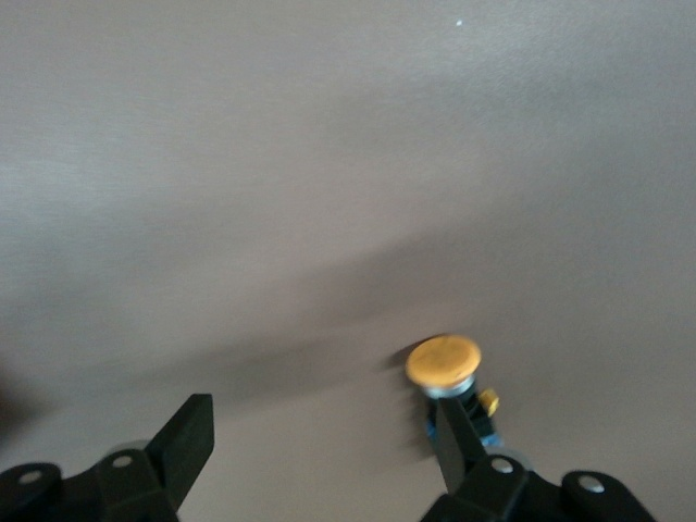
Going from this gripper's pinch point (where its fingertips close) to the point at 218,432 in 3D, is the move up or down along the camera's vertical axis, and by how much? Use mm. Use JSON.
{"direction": "down", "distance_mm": 35}

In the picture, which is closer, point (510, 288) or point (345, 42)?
point (345, 42)

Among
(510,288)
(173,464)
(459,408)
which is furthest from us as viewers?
(510,288)

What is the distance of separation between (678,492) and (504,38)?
33.1cm

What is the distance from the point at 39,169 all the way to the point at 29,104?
1.11 inches

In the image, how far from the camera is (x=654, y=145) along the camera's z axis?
8.97 inches

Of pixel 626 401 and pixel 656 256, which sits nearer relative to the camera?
pixel 656 256

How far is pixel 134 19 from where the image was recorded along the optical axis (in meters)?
0.185

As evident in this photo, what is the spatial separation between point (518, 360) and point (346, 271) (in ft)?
0.397

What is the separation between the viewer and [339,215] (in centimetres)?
21.9

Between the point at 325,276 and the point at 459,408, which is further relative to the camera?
the point at 325,276

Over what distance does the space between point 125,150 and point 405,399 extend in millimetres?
203

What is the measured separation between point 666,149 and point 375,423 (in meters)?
0.227

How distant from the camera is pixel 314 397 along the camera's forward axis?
9.72 inches

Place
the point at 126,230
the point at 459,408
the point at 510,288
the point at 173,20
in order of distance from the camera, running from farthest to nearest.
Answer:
the point at 510,288 > the point at 126,230 > the point at 173,20 > the point at 459,408

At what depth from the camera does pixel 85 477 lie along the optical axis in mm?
112

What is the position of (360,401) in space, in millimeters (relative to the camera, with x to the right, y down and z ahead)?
(5, 81, 251)

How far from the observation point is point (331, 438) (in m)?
0.256

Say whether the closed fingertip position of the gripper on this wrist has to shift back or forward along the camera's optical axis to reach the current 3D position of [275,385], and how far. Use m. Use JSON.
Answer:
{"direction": "forward", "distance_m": 0.077}

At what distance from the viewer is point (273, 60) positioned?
0.196m

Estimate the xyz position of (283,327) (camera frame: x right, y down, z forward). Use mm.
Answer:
(-38, 34, 233)

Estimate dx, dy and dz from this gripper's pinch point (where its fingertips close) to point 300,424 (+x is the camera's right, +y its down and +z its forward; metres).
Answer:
(-0.020, 0.033, 0.086)

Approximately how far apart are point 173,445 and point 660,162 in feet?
0.890

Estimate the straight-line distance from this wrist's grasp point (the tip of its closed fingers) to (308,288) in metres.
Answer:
0.082

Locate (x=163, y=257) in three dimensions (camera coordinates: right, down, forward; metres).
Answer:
(-0.096, -0.004, 0.215)

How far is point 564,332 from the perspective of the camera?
0.254 metres

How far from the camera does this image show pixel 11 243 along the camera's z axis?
204mm
